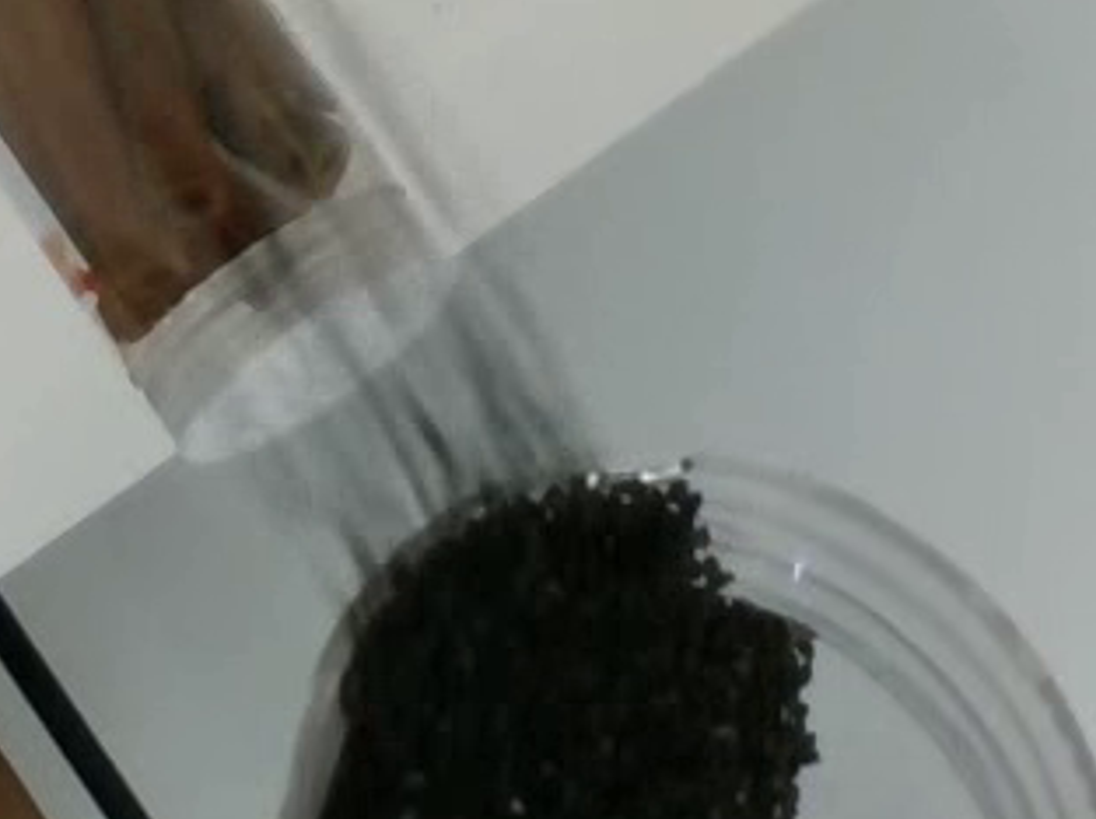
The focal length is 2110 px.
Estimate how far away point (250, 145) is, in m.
0.384
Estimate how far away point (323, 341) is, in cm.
39.0
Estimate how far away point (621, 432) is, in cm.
111.8
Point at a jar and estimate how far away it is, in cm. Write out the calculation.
Location: (180, 162)
Edges: (16, 200), (278, 18)
Size in the image = √((278 - 16)² + (200 - 18)²) = 319 px
Real size ≈ 6.0 cm
Distance from the camera = focal length · real size / size in the image = 2110 · 6.0 / 319 = 39.7 cm
